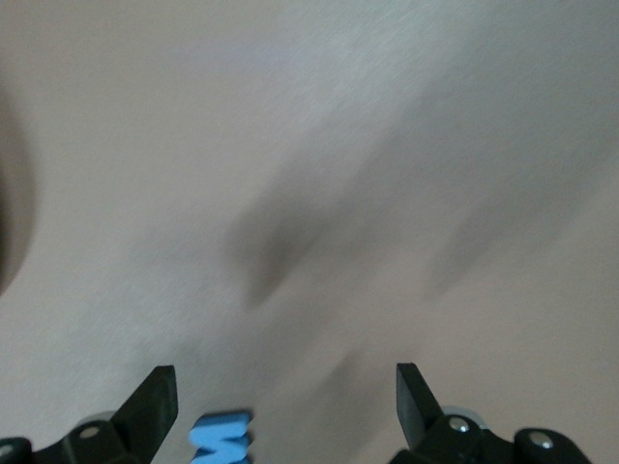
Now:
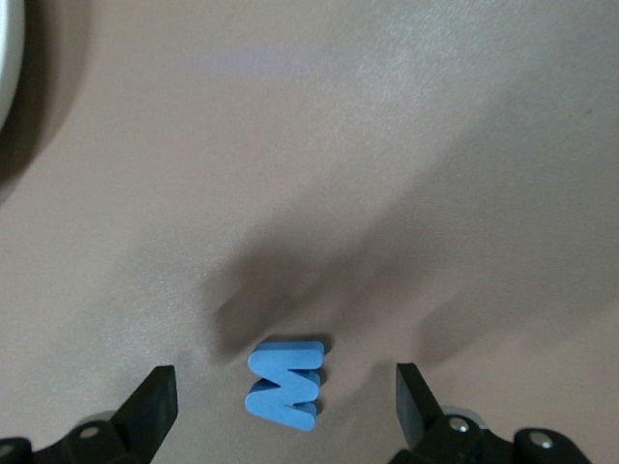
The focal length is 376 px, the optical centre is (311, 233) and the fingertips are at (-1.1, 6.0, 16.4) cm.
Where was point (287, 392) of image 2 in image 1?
[221, 455]
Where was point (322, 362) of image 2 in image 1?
[246, 429]
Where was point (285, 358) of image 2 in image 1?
[217, 430]
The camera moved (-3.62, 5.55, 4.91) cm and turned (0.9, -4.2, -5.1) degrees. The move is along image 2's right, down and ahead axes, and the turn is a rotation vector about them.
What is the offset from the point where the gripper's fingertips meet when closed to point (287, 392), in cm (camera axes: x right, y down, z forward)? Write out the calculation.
In image 1: (221, 455)
Lens distortion: small
Without the rotation = (221, 455) rotated by (-0.9, 4.2, 5.1) degrees = (230, 452)
Parallax in y = 452 − 392 = 60 px
Pixels from centre = 452 − 233 = 219 px
Depth = (focal length × move down − pixels from centre × move ahead) ÷ parallax = (376 × 5.55 − 219 × 4.91) ÷ 60 = (2086.8 − 1075.29) ÷ 60 = 1011.51 ÷ 60 = 16.9 cm
Right of the camera = (x − centre x) × depth ÷ focal length = (287 − 311) × 16.9 ÷ 376 = -1.1 cm
Down from the camera = (y − centre y) × depth ÷ focal length = (392 − 233) × 16.9 ÷ 376 = 7.1 cm
Offset = (right, down, depth) − fingertips = (-1.1, 7.1, 16.9) − (-1.1, 6.0, 16.4) = (0.0, 1.1, 0.5) cm
If I closed now, would that point be between the fingertips? maybe
